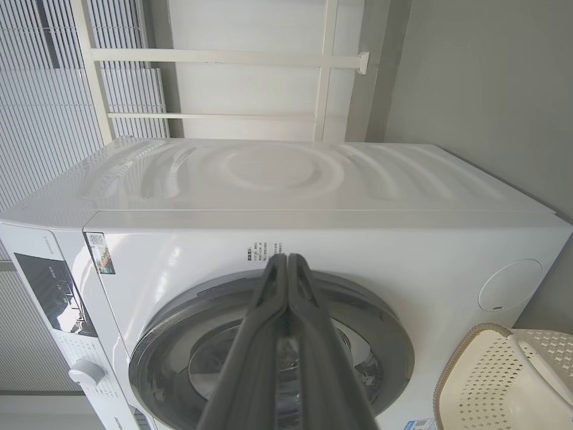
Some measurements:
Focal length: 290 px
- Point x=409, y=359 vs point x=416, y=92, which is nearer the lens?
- point x=409, y=359
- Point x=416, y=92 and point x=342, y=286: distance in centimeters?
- 77.1cm
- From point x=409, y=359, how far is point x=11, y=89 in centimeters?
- 158.2cm
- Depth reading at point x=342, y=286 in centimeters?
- 40.1cm
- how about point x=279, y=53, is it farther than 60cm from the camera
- yes
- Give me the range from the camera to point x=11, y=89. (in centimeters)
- 109.2cm
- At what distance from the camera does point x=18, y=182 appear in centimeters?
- 124.6cm
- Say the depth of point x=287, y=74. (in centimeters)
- 119.6cm
